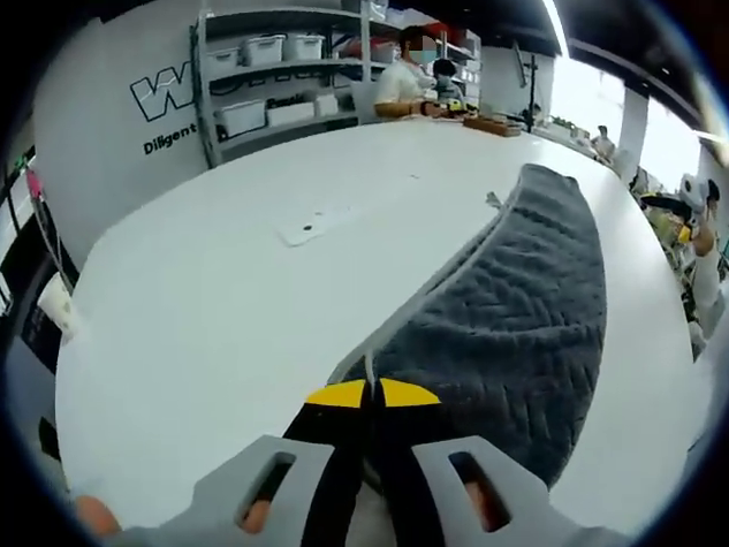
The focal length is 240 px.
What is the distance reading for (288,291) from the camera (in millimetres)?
208

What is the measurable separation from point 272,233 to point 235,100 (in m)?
2.423

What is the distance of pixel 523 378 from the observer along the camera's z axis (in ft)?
0.416

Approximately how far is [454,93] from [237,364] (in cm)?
251.7

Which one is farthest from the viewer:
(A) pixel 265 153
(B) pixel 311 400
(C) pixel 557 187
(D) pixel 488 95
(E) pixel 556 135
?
(D) pixel 488 95

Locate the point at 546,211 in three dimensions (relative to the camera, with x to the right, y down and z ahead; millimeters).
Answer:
(290, -99, 300)

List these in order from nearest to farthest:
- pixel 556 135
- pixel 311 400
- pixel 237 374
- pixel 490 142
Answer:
1. pixel 311 400
2. pixel 237 374
3. pixel 490 142
4. pixel 556 135

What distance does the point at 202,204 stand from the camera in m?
0.390

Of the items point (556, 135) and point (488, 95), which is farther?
point (488, 95)

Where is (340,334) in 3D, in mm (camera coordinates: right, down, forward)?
(-18, 45, 175)

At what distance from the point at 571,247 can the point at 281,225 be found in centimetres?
38.6

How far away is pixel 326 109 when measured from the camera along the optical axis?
2049mm

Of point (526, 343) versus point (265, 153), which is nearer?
point (526, 343)

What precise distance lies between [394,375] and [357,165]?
1.424 ft

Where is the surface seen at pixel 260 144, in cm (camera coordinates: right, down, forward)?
(-102.8, -126.9, 200.8)

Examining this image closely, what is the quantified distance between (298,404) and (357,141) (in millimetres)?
717

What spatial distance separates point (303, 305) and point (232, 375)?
0.271 feet

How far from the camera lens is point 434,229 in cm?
27.3

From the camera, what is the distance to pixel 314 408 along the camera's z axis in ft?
0.256

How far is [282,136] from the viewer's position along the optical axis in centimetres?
212.1

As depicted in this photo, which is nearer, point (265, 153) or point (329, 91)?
point (265, 153)

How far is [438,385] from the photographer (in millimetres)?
134

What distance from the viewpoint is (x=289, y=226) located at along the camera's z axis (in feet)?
0.961
